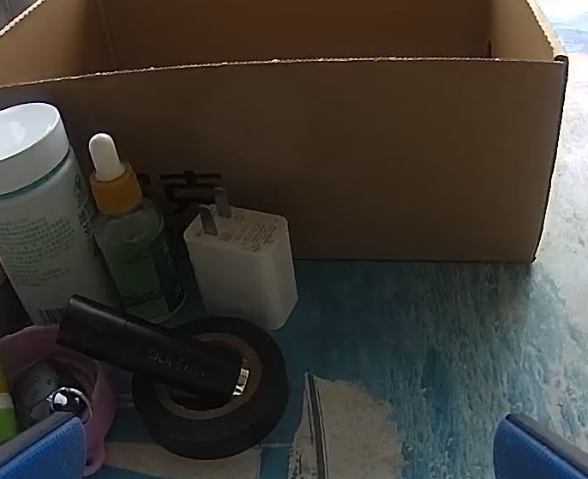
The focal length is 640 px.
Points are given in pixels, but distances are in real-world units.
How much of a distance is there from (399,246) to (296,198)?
62 millimetres

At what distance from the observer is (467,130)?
288 millimetres

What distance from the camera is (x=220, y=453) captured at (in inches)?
10.28

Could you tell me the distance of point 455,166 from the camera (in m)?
0.303

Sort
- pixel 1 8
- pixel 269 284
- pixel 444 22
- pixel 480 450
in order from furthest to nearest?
pixel 1 8, pixel 444 22, pixel 269 284, pixel 480 450

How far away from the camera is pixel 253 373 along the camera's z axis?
282mm

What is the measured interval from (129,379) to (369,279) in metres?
0.135

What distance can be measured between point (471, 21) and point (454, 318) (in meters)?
0.281

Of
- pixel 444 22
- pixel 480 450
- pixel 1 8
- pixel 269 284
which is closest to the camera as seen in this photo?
pixel 480 450

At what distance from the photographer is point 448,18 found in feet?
1.605

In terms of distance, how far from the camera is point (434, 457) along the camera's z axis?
10.02 inches

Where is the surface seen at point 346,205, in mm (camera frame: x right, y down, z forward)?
(27, -17, 327)

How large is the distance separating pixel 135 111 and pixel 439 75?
5.68 inches

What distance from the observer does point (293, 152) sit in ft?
1.013

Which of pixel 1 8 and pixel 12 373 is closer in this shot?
pixel 12 373

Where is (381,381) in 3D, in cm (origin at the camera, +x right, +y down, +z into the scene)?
(4.0, 6.5, 28.8)

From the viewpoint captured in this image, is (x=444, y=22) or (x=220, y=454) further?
(x=444, y=22)

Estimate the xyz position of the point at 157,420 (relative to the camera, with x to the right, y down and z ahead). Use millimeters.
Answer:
(-59, 77, 265)

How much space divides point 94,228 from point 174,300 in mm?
58

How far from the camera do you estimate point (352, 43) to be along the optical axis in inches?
20.25

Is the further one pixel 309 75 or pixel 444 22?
pixel 444 22

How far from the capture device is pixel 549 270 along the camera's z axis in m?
0.332
